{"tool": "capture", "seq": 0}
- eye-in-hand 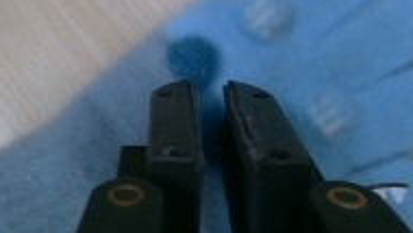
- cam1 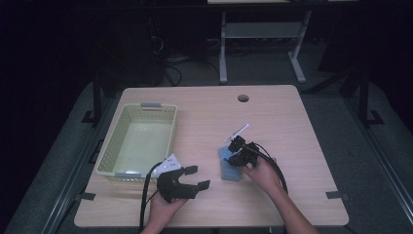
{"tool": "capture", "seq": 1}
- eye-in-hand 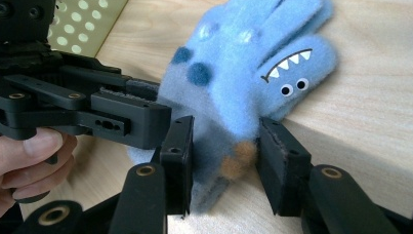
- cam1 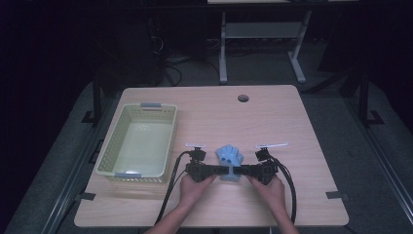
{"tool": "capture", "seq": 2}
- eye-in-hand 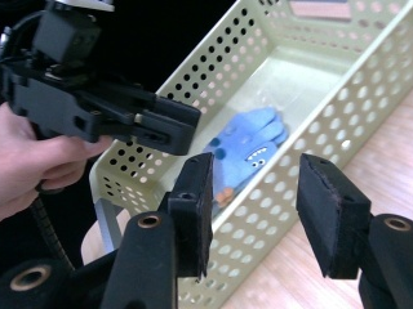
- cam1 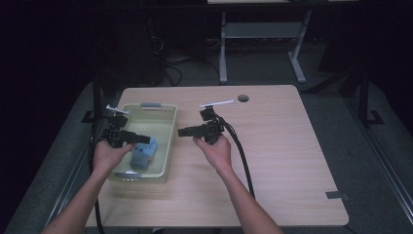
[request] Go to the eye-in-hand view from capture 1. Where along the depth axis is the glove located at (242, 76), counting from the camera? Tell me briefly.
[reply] About 11.3 cm from the camera.
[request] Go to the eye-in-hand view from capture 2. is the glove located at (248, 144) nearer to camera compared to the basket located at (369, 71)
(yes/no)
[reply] no
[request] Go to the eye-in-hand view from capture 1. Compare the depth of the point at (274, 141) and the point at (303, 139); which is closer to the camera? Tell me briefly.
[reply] Should be the point at (274, 141).
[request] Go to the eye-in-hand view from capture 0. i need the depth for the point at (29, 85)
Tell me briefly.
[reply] Somewhere near 13.4 cm.
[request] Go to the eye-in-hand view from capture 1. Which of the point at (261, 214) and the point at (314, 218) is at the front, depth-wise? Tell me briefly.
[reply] I'd say the point at (314, 218).
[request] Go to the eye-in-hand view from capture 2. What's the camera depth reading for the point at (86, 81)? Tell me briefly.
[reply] 22.3 cm from the camera.
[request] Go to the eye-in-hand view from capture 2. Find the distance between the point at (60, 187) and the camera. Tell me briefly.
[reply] It's 25.3 cm away.
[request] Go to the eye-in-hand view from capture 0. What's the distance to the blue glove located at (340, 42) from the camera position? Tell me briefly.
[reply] It's about 13.1 cm away.
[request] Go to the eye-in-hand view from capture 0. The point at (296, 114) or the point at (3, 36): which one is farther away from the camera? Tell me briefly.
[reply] The point at (3, 36) is more distant.
